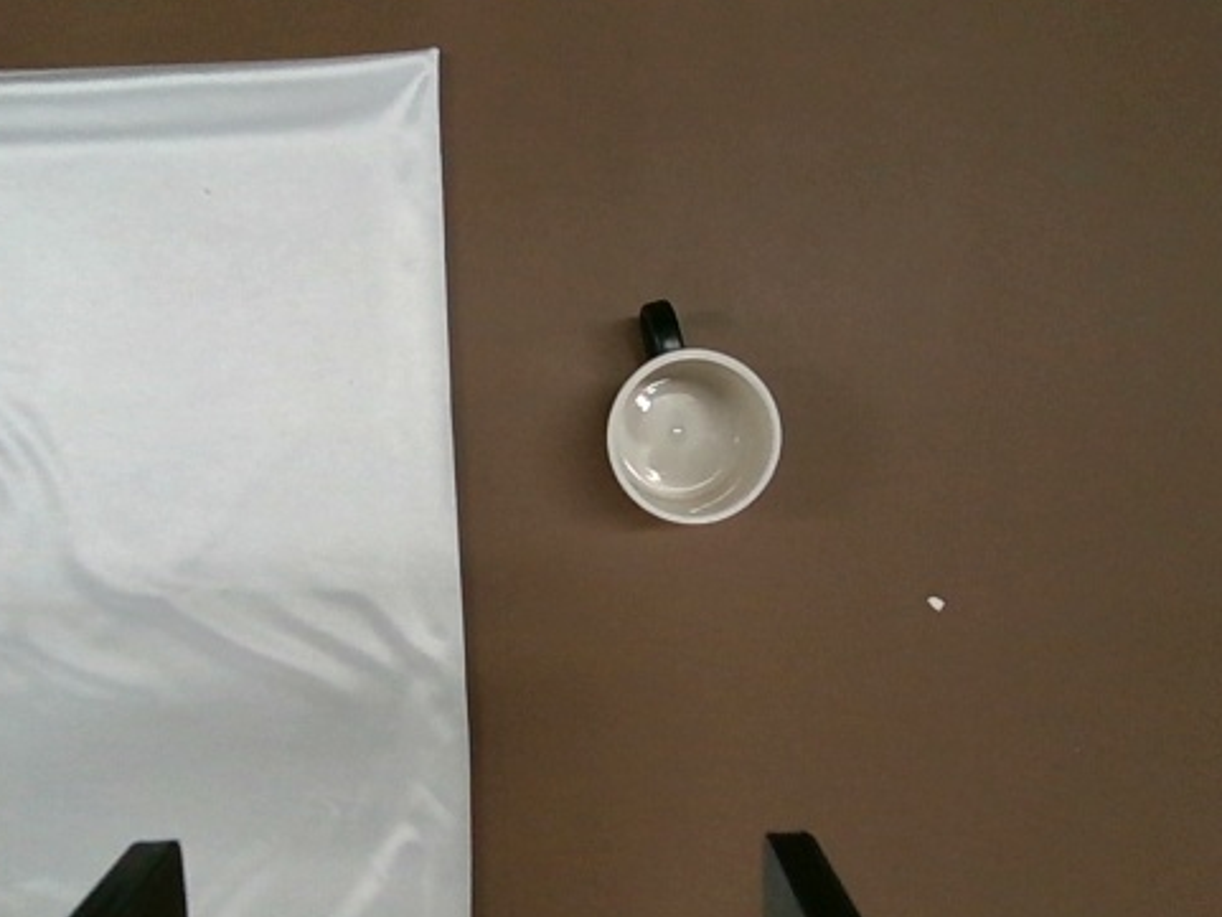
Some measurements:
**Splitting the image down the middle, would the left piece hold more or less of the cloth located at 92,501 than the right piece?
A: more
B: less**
A

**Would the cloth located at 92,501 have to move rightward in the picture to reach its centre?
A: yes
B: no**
A

